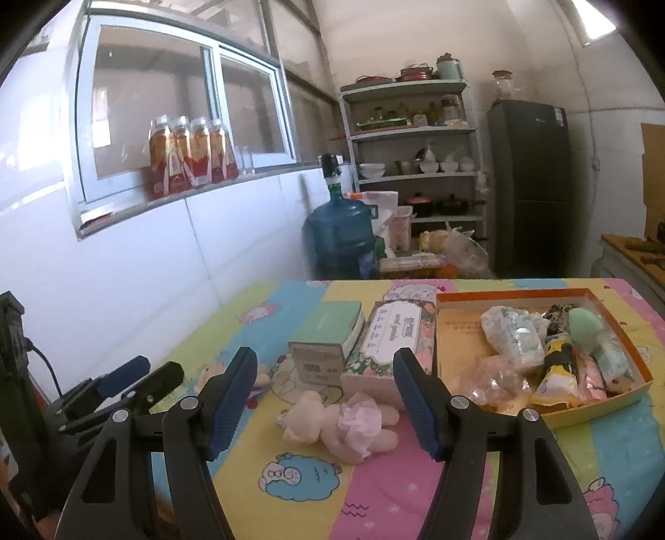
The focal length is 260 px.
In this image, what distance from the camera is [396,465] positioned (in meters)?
0.179

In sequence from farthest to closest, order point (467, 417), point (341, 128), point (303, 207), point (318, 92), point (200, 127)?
point (341, 128) > point (318, 92) > point (303, 207) > point (200, 127) > point (467, 417)

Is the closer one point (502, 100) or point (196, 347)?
point (196, 347)

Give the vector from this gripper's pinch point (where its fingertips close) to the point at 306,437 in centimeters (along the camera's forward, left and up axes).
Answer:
(6.7, 1.9, -9.8)

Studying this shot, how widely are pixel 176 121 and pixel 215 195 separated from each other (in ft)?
0.710

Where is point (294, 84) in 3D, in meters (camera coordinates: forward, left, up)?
(1.240, 0.204, 1.254)

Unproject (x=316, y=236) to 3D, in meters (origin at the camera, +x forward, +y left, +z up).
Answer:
(1.046, 0.043, 0.196)

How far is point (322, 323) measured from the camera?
29.2 centimetres

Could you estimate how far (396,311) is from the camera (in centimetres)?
29.7

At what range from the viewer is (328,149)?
6.186ft

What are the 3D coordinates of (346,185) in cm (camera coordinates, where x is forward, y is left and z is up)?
(166.8, -12.7, 68.2)

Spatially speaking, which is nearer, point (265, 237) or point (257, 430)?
point (257, 430)

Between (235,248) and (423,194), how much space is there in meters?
1.755

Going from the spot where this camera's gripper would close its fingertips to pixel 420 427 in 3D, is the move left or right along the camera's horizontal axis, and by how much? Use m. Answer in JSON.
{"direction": "right", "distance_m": 0.031}

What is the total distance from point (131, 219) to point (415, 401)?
488mm

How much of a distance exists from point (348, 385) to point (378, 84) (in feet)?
6.585

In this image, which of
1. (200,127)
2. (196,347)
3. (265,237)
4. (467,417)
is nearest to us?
(467,417)

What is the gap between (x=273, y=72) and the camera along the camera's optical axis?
36.49 inches

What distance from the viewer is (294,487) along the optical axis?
0.174m

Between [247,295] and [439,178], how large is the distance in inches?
73.61

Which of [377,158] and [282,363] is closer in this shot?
[282,363]

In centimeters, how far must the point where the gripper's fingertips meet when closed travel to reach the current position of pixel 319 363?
15.1

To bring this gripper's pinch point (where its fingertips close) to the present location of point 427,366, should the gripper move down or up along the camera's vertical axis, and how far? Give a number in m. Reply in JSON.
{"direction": "down", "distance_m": 0.040}

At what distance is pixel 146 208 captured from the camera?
0.376m

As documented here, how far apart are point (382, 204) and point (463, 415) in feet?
4.323

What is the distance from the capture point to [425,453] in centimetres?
18.1

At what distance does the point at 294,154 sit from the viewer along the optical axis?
1134 millimetres
